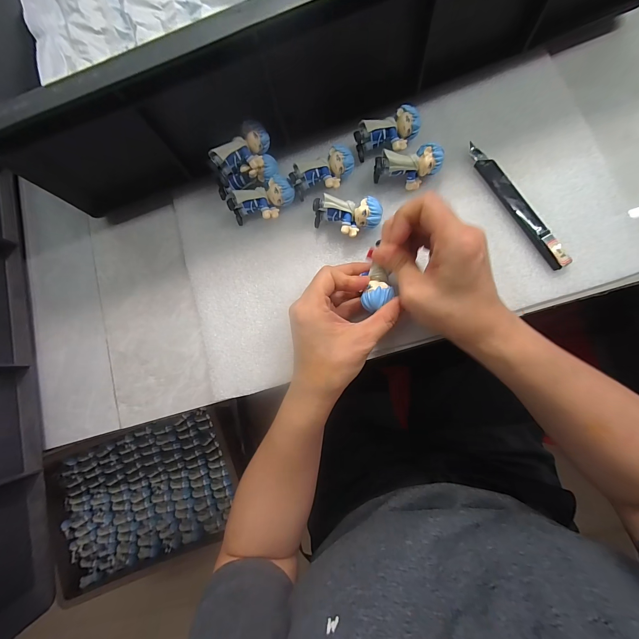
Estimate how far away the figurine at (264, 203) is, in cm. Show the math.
Edge pixels: (230, 210), (293, 187)
Real size ~ 6.6 cm
Apparent size = sqrt((293 - 230)**2 + (210 - 187)**2) = 67 px
Focal length ~ 290 px
Distance = focal length * real size / apparent size = 290 * 6.6 / 67 = 28.6 cm
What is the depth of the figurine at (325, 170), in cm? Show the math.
Edge pixels: (292, 186), (354, 158)
Real size ~ 6.5 cm
Apparent size = sqrt((354 - 292)**2 + (186 - 158)**2) = 68 px
Distance = focal length * real size / apparent size = 290 * 6.5 / 68 = 27.7 cm
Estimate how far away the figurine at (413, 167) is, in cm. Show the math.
Edge pixels: (373, 174), (442, 164)
Real size ~ 6.4 cm
Apparent size = sqrt((442 - 373)**2 + (174 - 164)**2) = 70 px
Distance = focal length * real size / apparent size = 290 * 6.4 / 70 = 26.5 cm
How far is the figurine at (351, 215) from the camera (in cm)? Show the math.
Edge pixels: (312, 210), (382, 215)
Real size ~ 6.5 cm
Apparent size = sqrt((382 - 312)**2 + (215 - 210)**2) = 70 px
Distance = focal length * real size / apparent size = 290 * 6.5 / 70 = 26.9 cm
